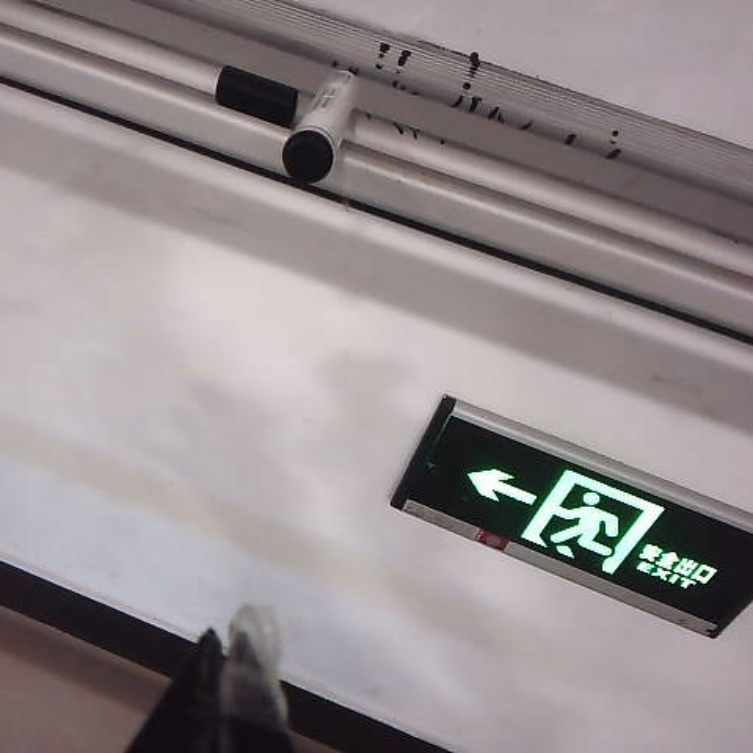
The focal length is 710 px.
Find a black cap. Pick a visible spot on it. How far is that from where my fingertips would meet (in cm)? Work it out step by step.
Where the fingertips would meet: pixel (215, 652), depth ≈ 9.6 cm
Black cap: pixel (298, 157), depth ≈ 23.4 cm
Forward = object depth − fingertip depth = 23.4 − 9.6 = 13.8 cm
Right of the fingertips ≈ 1.4 cm
Down from the fingertips ≈ -10.8 cm
Straight-line distance = √(forward² + right² + down²) = √(13.8² + 1.4² + (-10.8)²) = 17.6 cm
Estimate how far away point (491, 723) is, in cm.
83.1
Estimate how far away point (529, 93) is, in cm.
29.0
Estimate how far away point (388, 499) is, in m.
0.650
